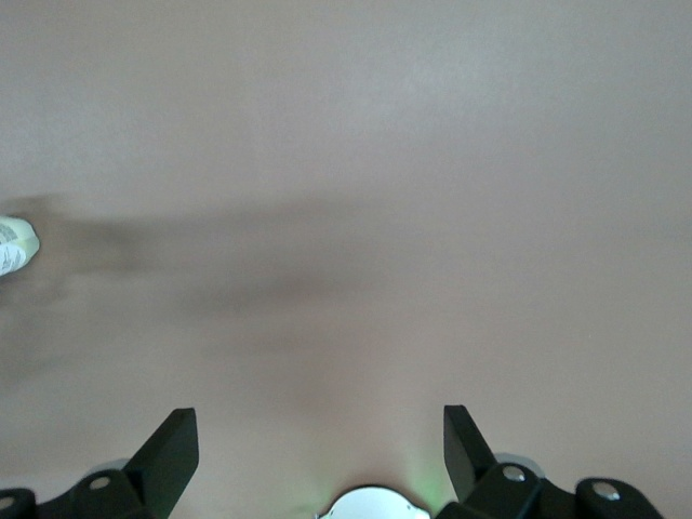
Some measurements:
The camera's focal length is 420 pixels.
How much depth separates the spot at (x=136, y=491) from the spot at (x=324, y=446)?
A: 1112mm B: 129mm C: 264mm D: 542mm
D
How far does the spot at (x=87, y=357) lie from the point of view of this shot?
A: 1474mm B: 2284mm C: 614mm D: 951mm
C
Which sits in front relative to the camera, the spot at (x=191, y=78) or the spot at (x=127, y=344)?
A: the spot at (x=127, y=344) B: the spot at (x=191, y=78)
B
Depth reading at the spot at (x=626, y=108)?
A: 324mm B: 211mm C: 500mm
C
i need the depth for the spot at (x=372, y=215)
A: 545mm B: 1189mm
A
Any idea how far the spot at (x=87, y=357) is from the spot at (x=372, y=215)?
A: 470mm B: 922mm
A
